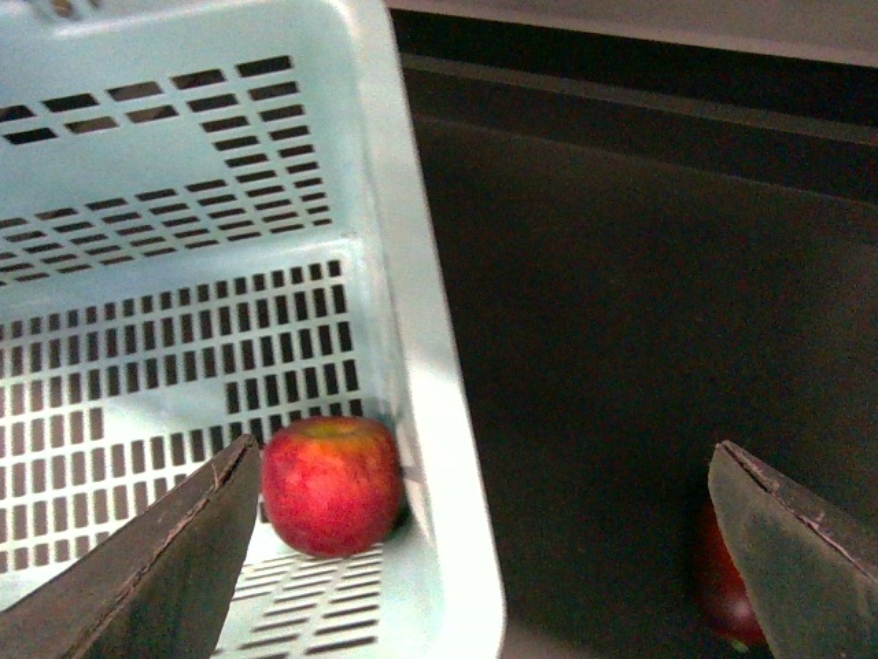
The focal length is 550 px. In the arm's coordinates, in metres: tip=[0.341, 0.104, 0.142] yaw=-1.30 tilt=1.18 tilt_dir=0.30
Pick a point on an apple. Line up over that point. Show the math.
Apple: at (331, 467)
Going straight down, the gripper lands at: (482, 573)
Error right in the image ≈ -0.075 m
Error up in the image ≈ 0.072 m
Image right, in the arm's axes = (cos(yaw), sin(yaw)) = (cos(-1.30), sin(-1.30)) = (0.267, -0.964)
Image up, in the arm's axes = (-sin(yaw), cos(yaw)) = (0.964, 0.267)
Move = error right × image right + error up × image up = -0.075 × (0.267, -0.964) + 0.072 × (0.964, 0.267) = (0.049, 0.092) m
New position = tip + move = (0.341, 0.104) + (0.049, 0.092) = (0.390, 0.196) m
Distance to move = √(0.049² + 0.092²) = 0.104 m
Lined up already (within 0.02 m)? 0.104 ≥ 0.02, so no
